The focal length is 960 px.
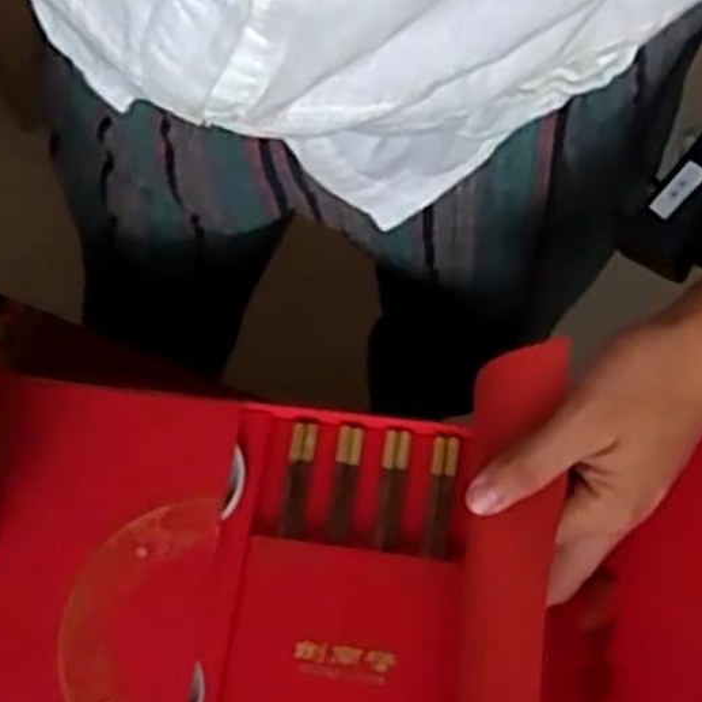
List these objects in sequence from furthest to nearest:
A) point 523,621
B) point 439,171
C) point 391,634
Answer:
point 391,634 > point 439,171 > point 523,621

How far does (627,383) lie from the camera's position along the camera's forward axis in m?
0.387

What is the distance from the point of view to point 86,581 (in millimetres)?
509

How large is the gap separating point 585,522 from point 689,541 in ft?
0.158

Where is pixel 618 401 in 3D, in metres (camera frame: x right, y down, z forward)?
(0.104, 0.021, 0.385)

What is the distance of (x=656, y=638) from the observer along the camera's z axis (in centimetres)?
41.1

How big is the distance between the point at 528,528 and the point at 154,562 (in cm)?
22.0

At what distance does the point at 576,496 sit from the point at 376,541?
15.0 centimetres

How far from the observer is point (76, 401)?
1.813ft

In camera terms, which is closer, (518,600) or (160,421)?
(518,600)

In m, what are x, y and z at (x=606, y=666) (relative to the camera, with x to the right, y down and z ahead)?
(0.113, 0.141, 0.427)

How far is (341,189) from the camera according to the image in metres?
0.465

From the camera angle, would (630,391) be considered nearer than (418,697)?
Yes

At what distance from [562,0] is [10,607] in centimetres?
40.8

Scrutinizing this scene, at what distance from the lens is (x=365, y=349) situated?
1051 mm

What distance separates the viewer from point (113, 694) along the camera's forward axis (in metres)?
0.482

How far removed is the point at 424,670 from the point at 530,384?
0.547 feet

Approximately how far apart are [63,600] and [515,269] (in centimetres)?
33.8

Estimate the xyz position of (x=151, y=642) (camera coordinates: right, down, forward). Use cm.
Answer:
(-10.7, 15.6, 49.3)

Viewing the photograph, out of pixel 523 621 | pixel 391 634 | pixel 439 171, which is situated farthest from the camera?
pixel 391 634

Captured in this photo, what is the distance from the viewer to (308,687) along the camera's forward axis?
1.600 feet

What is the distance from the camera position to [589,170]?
536 millimetres
